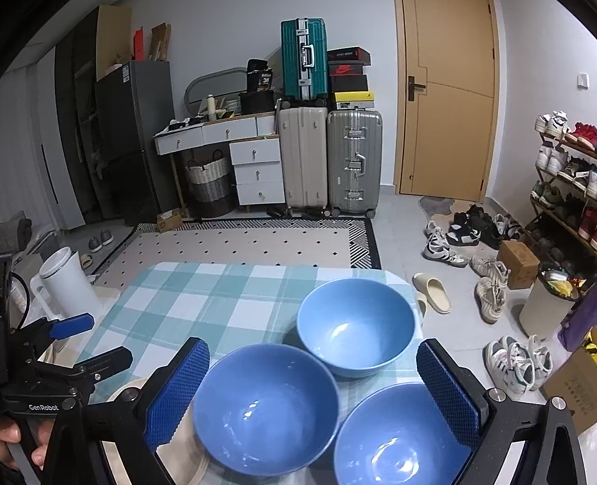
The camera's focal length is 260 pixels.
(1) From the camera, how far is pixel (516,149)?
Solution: 144 cm
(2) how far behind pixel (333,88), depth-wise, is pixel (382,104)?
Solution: 31 cm
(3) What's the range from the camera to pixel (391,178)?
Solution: 214 cm
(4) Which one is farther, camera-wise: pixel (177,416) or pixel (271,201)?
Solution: pixel (271,201)
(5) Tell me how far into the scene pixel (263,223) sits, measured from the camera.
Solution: 182 cm
